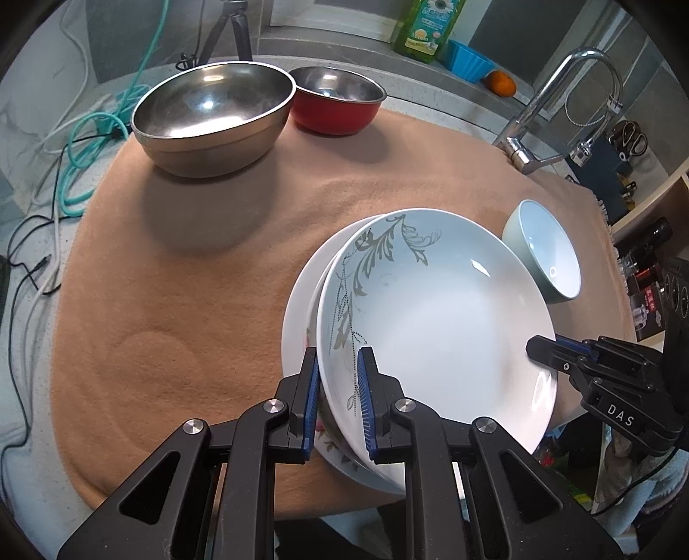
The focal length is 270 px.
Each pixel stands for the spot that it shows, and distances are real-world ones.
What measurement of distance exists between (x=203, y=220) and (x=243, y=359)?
11.3cm

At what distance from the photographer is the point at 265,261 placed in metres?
0.186

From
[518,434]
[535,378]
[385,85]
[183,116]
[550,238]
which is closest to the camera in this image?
[518,434]

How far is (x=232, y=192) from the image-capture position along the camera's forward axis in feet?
0.660

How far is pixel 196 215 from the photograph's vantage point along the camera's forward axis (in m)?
0.186

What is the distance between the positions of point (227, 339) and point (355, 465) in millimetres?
112

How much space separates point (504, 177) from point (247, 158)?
350 mm

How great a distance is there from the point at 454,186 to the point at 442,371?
213mm

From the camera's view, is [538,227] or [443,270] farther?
[538,227]

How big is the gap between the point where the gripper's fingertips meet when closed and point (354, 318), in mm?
25

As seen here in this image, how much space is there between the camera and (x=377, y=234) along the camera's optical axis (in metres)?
0.155

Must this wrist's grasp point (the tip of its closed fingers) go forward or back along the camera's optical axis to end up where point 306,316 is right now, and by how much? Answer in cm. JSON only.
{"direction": "forward", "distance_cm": 2.0}

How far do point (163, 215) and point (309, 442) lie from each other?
206mm

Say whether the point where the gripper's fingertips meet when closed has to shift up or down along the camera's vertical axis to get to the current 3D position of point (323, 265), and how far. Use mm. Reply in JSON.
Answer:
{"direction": "up", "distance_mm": 48}

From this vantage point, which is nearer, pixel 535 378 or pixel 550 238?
pixel 535 378

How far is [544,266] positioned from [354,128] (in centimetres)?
25.6

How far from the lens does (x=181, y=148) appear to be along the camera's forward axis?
0.453 ft

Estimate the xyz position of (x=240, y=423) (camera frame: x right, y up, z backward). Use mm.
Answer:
(-30, -41, -68)

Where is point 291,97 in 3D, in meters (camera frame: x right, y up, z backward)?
(-0.037, 0.145, -0.164)

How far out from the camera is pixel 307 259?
0.194m

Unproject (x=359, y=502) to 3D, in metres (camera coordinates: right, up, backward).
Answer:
(0.014, -0.149, -0.138)

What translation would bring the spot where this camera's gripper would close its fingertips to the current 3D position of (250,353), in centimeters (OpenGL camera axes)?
(-5.8, -0.9, -3.0)

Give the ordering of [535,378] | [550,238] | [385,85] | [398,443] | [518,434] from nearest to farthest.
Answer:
[398,443] → [518,434] → [535,378] → [550,238] → [385,85]

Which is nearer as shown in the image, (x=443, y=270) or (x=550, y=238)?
(x=443, y=270)

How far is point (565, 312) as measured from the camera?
0.815 ft

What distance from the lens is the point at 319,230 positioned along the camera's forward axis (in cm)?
20.5

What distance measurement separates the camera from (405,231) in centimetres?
16.6
